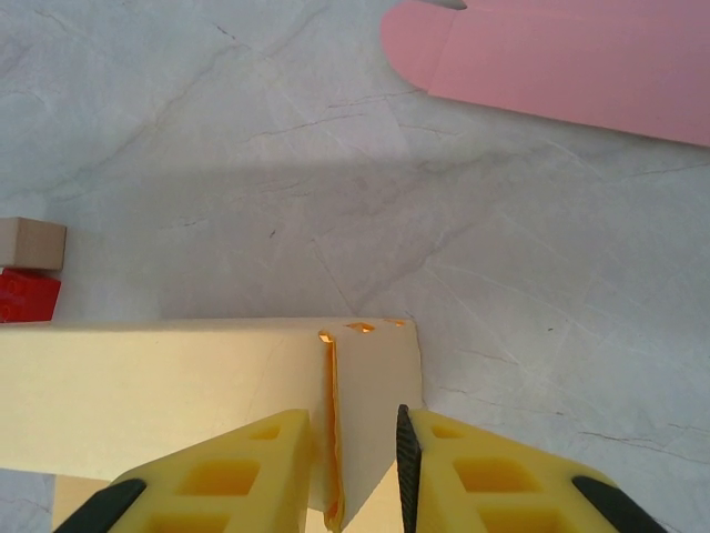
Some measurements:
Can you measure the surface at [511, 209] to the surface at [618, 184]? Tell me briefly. Somewhere around 3.9 cm.
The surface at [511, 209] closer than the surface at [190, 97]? Yep
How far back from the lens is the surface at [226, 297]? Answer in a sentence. The depth is 23.0 cm.
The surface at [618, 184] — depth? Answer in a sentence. The depth is 16.3 cm.
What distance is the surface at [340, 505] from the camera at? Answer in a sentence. The camera is 9.1 cm from the surface at [340, 505].
